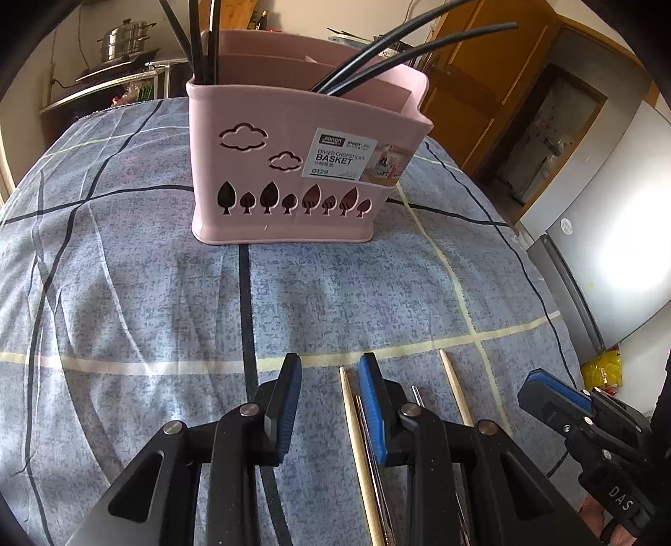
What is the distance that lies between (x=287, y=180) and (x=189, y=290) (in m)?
0.090

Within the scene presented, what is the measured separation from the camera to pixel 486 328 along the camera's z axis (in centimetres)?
19.6

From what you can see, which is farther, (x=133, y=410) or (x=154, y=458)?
(x=133, y=410)

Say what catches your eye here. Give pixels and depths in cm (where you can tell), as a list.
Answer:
- fridge [608,235]
- blue plaid cloth [126,273]: 12.9 cm
- steamer pot [126,42]

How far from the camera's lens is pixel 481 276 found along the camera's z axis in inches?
9.14

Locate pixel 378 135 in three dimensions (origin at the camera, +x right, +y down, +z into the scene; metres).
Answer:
(0.027, -0.093, 0.130)

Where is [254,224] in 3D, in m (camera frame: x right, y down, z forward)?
(-0.054, -0.048, 0.169)

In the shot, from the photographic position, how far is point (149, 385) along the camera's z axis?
10.4 cm

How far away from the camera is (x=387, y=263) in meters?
0.201

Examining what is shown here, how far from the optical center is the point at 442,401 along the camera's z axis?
149 mm

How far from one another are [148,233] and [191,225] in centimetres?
3.4

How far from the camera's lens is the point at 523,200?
292.3cm

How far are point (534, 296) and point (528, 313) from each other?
4.3cm

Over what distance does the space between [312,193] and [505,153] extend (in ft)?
11.357

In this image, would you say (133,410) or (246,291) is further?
(246,291)

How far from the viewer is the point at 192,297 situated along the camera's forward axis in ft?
0.453

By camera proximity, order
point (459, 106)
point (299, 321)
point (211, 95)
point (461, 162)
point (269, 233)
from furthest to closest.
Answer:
point (461, 162)
point (459, 106)
point (269, 233)
point (299, 321)
point (211, 95)

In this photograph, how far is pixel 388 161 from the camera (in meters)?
0.149
